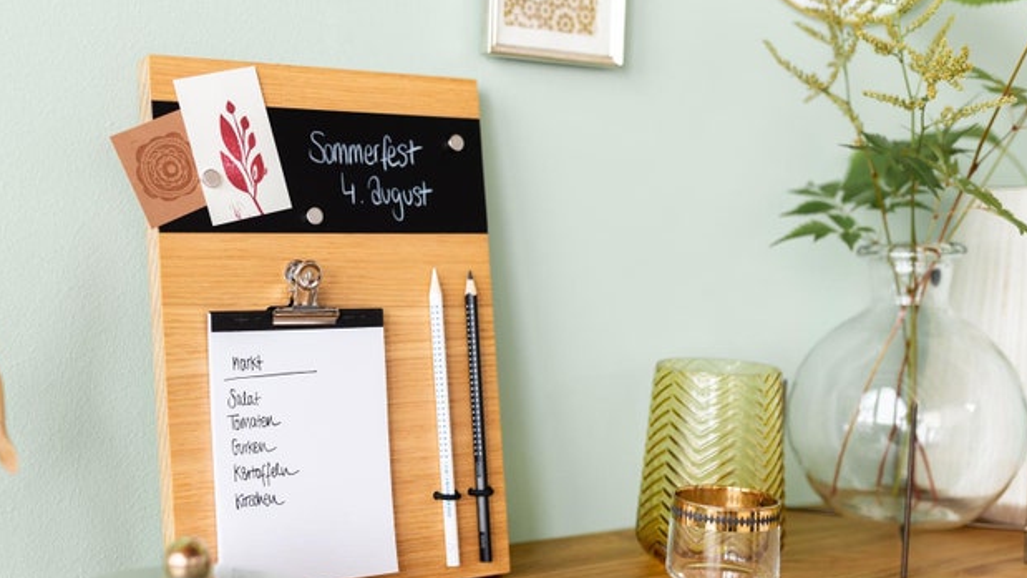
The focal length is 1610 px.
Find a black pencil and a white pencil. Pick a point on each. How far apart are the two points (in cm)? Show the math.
Black pencil: at (478, 412), depth ≈ 99.8 cm
White pencil: at (442, 419), depth ≈ 98.5 cm
Gap across the image ≈ 2.3 cm
Depth gap = 99.8 − 98.5 = 1.3 cm
Total distance = √(gap across the image² + depth gap²) = √(2.3² + 1.3²) = 2.6 cm
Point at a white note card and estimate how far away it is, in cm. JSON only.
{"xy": [302, 447], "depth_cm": 94.4}
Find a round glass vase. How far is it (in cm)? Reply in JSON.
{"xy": [903, 394], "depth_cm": 109.8}
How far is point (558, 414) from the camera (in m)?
1.10
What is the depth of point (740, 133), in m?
1.17
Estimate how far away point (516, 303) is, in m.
1.08
